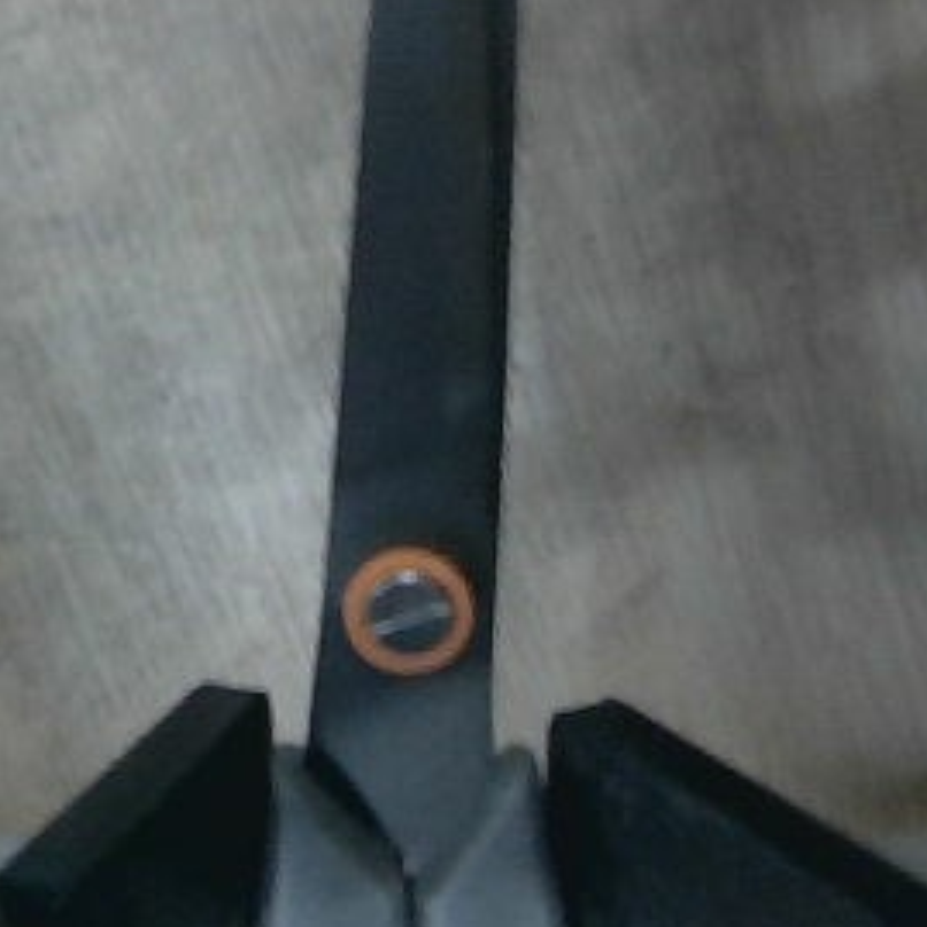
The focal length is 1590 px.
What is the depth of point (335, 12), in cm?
19.1
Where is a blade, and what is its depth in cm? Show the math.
Position in the image: (408, 739)
Endpoints: (361, 190), (509, 195)
Span in pixels = √((509 - 361)² + (195 - 190)²) = 148 px
Actual span ≈ 1.2 cm
Distance = focal length × actual span / span in pixels = 1590 × 1.2 / 148 = 12.9 cm
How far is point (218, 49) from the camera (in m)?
0.19
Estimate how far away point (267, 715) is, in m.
0.14
